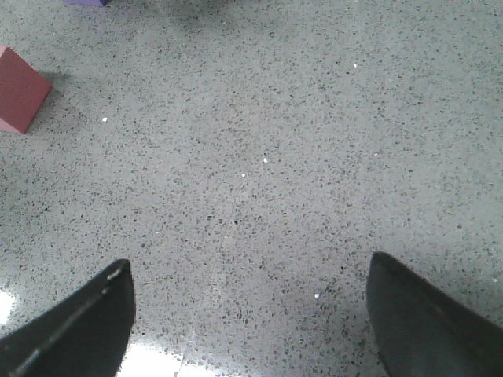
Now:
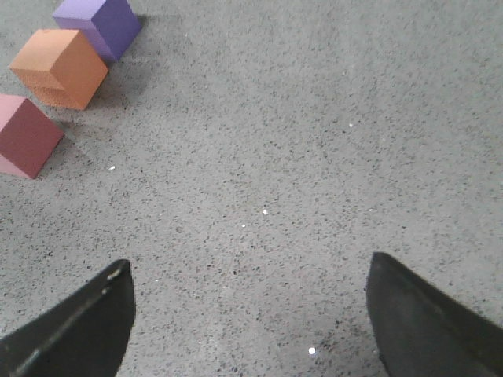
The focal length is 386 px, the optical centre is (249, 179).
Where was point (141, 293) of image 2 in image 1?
[142, 245]
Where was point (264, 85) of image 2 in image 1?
[261, 25]
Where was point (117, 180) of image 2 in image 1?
[110, 132]
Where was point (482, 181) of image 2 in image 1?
[494, 120]
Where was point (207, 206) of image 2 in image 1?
[204, 157]
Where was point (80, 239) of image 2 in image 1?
[76, 194]
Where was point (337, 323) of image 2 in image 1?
[342, 268]
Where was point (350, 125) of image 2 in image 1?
[354, 65]
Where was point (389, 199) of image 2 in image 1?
[395, 143]
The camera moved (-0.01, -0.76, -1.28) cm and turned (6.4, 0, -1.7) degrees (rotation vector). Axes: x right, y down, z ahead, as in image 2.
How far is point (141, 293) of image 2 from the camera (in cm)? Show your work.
In image 1: (142, 245)
Lens distortion: small
Corrected for the turn = (142, 245) rotated by (-6.4, 0, 1.7) degrees = (137, 287)
Disparity in y = 287 − 293 = -6 px, too small to triangulate
Depth by eye ≈ 30.8 cm
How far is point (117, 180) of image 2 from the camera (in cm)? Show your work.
In image 1: (110, 132)
Lens distortion: small
Corrected for the turn = (110, 132) rotated by (-6.4, 0, 1.7) degrees = (112, 171)
Disparity in y = 171 − 180 = -9 px, too small to triangulate
Depth by eye ≈ 37.4 cm
